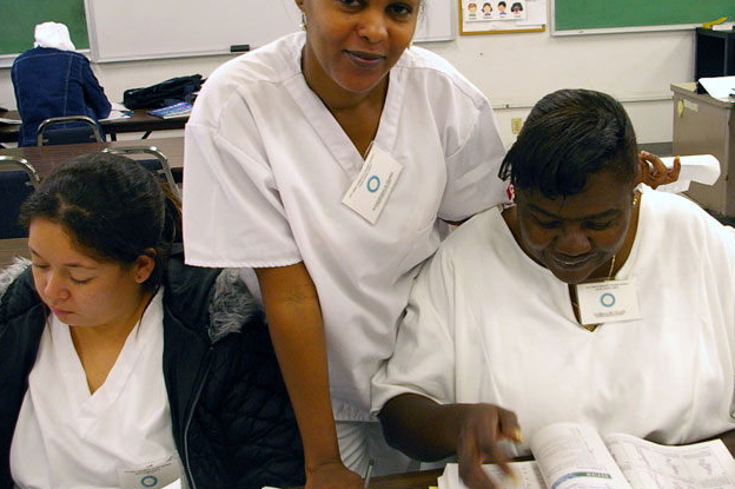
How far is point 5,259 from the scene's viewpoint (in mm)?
2251

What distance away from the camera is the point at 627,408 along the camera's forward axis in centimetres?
112

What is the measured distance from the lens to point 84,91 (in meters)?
4.29

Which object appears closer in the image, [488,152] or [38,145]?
[488,152]

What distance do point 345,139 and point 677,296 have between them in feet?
1.85

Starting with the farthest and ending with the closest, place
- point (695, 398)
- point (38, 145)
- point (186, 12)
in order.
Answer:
1. point (186, 12)
2. point (38, 145)
3. point (695, 398)

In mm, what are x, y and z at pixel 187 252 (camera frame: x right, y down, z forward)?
(-273, 12, 1210)

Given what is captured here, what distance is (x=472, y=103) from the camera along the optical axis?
50.1 inches

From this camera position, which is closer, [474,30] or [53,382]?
[53,382]

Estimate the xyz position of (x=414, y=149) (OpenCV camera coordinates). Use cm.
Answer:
(8, -15, 124)

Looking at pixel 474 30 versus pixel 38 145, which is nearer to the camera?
pixel 38 145

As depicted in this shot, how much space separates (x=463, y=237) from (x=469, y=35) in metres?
4.51

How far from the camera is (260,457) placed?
4.02 feet

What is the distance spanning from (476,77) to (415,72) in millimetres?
4464

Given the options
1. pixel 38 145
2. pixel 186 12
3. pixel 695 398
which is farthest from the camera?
pixel 186 12

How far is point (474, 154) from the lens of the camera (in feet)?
4.23

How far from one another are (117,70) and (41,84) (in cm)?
133

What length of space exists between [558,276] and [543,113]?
0.83 feet

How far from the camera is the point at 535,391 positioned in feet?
3.74

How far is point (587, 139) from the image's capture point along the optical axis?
1037mm

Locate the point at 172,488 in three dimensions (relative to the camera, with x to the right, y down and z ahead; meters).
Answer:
(-0.25, 0.31, 1.04)

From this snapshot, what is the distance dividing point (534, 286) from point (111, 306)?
65 cm

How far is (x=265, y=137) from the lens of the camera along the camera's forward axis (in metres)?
1.17
